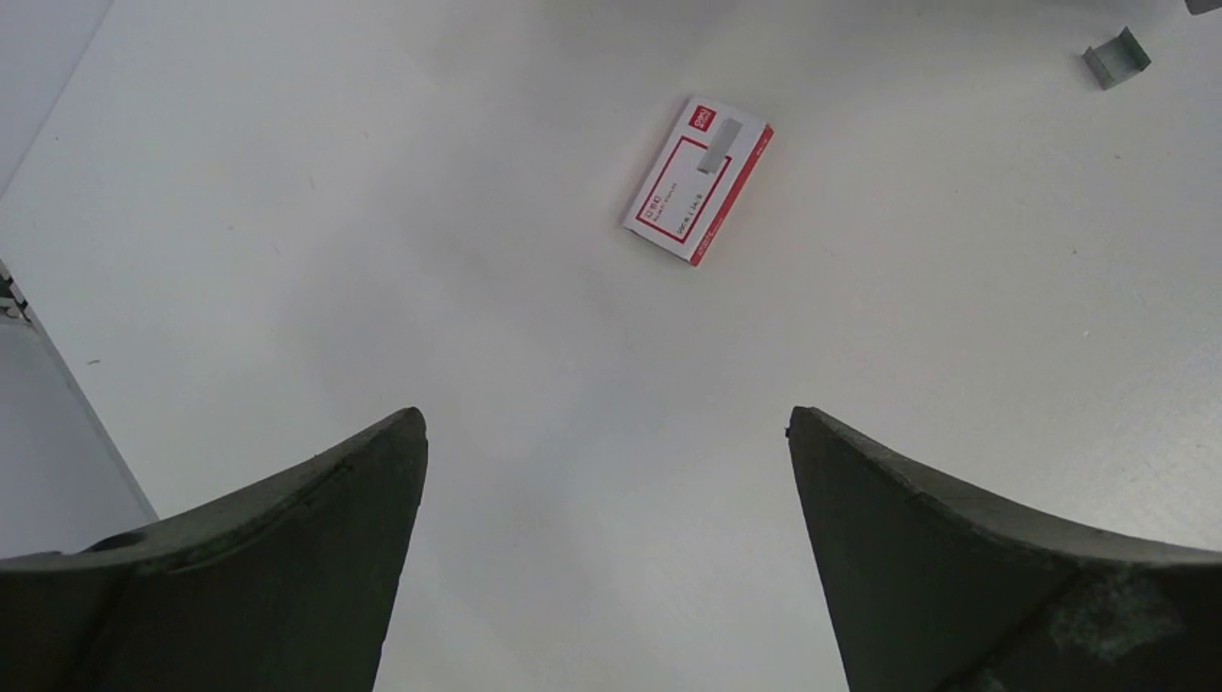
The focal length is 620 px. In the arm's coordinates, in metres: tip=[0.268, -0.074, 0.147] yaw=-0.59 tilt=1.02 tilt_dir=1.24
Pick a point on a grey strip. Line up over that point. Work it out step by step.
Grey strip: at (711, 165)
Spot straight below the gripper: (726, 413)
Gap right in the picture ~ -0.003 m
Gap up in the picture ~ 0.111 m
Picture right, in the arm's axes = (cos(yaw), sin(yaw)) = (cos(-0.59), sin(-0.59)) = (0.831, -0.556)
Picture up, in the arm's axes = (-sin(yaw), cos(yaw)) = (0.556, 0.831)
Move = gap right * picture right + gap up * picture up = -0.003 * (0.831, -0.556) + 0.111 * (0.556, 0.831) = (0.059, 0.094) m
New position = tip + move = (0.268, -0.074) + (0.059, 0.094) = (0.327, 0.020) m
Distance to move = sqrt(0.059**2 + 0.094**2) = 0.111 m
Lined up already (within 0.02 m)? 0.111 >= 0.02, so no
